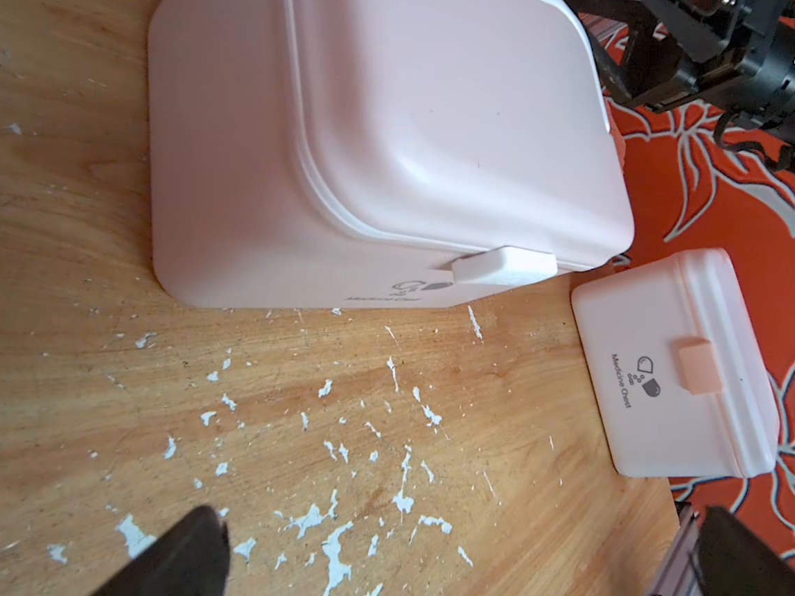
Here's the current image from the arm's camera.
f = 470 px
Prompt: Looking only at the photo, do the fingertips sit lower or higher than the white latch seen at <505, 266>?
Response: lower

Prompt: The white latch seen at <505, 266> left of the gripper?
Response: nope

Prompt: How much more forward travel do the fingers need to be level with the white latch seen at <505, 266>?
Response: about 10.5 centimetres

